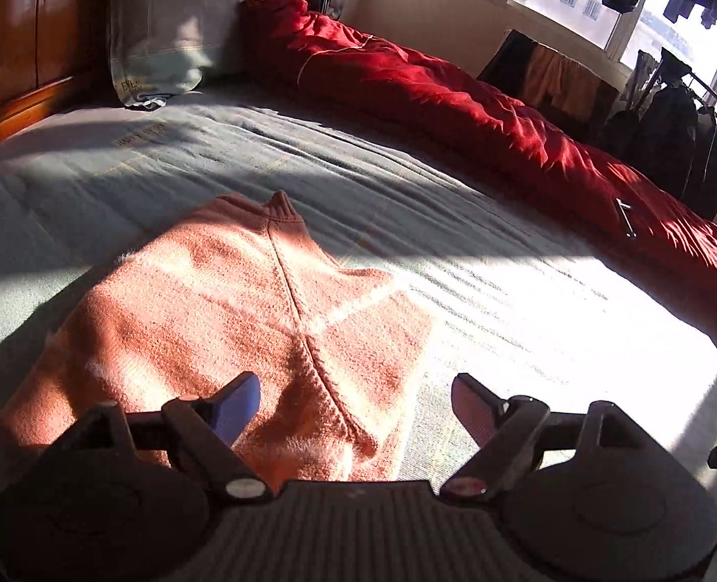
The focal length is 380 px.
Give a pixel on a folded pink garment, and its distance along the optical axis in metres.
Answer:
(239, 313), 0.233 metres

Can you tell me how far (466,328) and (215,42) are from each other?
779 mm

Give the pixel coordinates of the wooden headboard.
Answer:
(12, 35)

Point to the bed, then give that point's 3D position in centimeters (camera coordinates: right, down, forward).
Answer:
(460, 231), at (14.6, -8.4, 52.0)

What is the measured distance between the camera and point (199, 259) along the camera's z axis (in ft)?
0.832

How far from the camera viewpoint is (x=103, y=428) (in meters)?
0.075

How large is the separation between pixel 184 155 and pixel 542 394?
53.2cm

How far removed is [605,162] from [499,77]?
2.810 ft

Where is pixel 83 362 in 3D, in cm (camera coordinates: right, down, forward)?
(-15.9, 4.2, 17.3)

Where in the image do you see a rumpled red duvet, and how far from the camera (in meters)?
(486, 116), 0.721 meters

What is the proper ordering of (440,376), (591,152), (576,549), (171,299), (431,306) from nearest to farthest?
(576,549), (171,299), (440,376), (431,306), (591,152)

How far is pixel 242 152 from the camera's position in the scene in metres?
0.510

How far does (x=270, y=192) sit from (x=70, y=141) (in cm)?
34.9

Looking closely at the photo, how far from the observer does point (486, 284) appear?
17.59 inches

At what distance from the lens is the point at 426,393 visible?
0.975ft

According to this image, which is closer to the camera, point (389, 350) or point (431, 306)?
point (389, 350)

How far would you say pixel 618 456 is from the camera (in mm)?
61

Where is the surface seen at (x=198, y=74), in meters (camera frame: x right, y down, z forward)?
(-0.344, -0.466, 0.662)

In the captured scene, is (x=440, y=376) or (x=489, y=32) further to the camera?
(x=489, y=32)

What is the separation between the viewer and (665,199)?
78.7cm

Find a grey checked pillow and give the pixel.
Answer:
[174,31]

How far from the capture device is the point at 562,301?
1.572 feet
